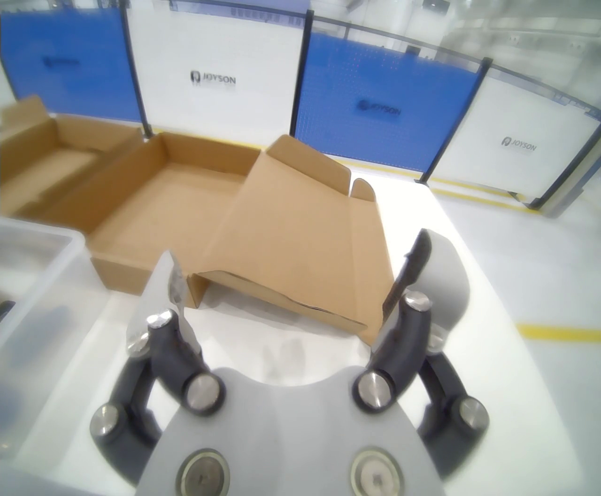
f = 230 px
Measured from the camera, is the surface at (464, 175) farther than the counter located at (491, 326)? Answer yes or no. Yes.
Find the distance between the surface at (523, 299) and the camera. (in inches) Looks like 62.3 in.
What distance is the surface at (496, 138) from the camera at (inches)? About 88.0 in from the camera.
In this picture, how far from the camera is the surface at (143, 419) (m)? The depth is 0.068 m.
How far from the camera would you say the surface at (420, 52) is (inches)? Its depth is about 70.3 in.
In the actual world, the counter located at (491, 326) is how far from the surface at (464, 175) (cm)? It comes to 290.8 cm.
